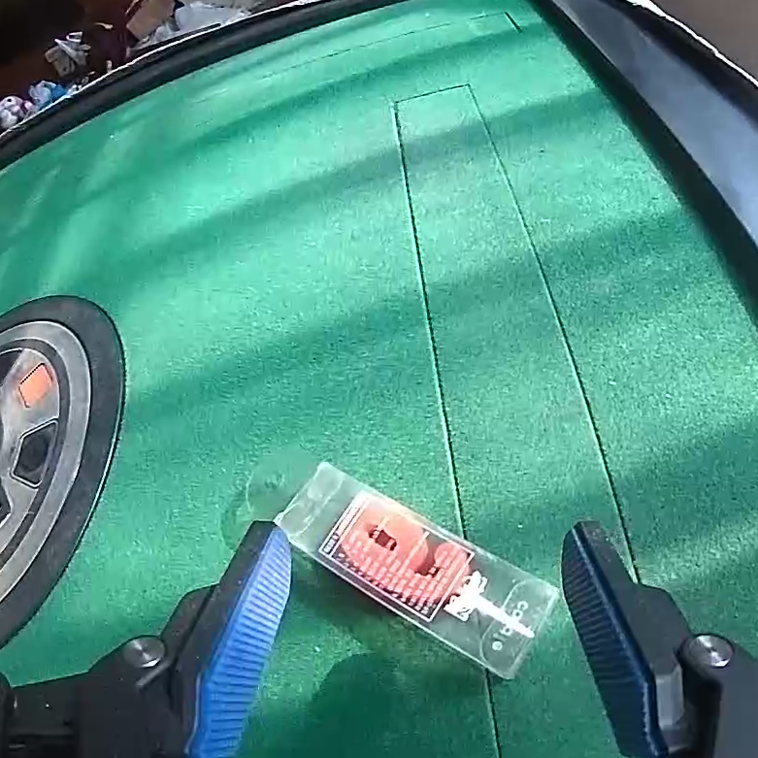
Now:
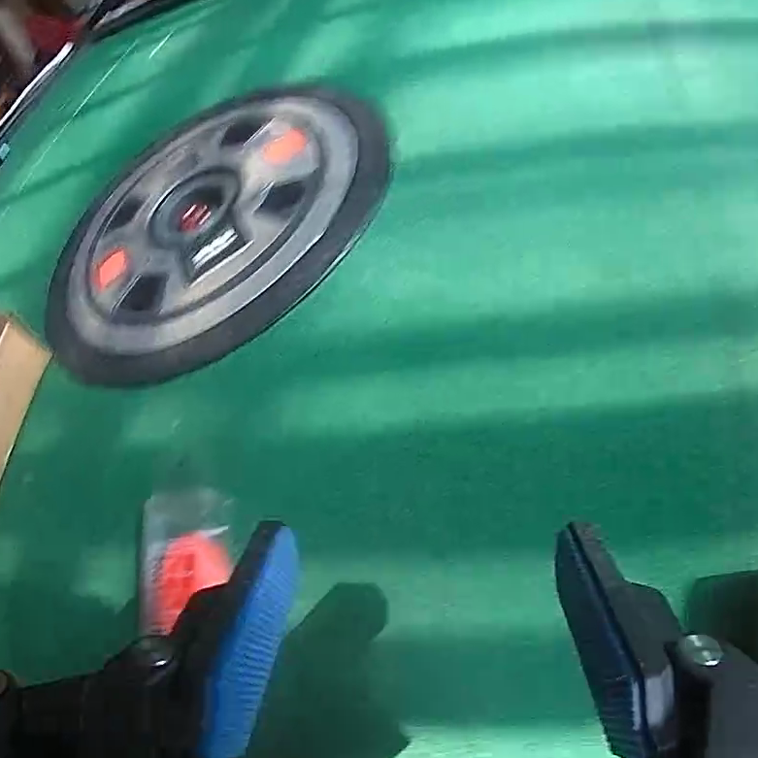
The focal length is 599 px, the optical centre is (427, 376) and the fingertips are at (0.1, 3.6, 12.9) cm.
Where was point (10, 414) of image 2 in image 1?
out of view
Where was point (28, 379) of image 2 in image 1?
out of view
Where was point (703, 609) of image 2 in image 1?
out of view
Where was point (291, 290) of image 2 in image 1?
[49, 567]
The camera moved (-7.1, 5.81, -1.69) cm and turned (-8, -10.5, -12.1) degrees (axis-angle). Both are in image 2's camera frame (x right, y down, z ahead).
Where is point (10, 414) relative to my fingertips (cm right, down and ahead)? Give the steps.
Same point in image 1: out of view, so can't triangulate
Estimated depth ≈ 25.9 cm
Right of the camera ≈ -22.0 cm
Down from the camera ≈ 2.0 cm
Offset = (right, down, depth) - fingertips = (-22.0, 2.0, 25.9) - (0.1, 3.6, 12.9) = (-22.1, -1.6, 13.0) cm
Would the fingertips close on that exact spot? no
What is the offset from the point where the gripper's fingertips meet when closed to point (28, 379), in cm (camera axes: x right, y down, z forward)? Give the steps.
Same point in image 1: out of view, so can't triangulate
Estimated depth ≈ 27.2 cm
Right of the camera ≈ -21.6 cm
Down from the camera ≈ 0.2 cm
Offset = (right, down, depth) - fingertips = (-21.6, 0.2, 27.2) - (0.1, 3.6, 12.9) = (-21.7, -3.4, 14.3) cm
Would the fingertips close on that exact spot? no
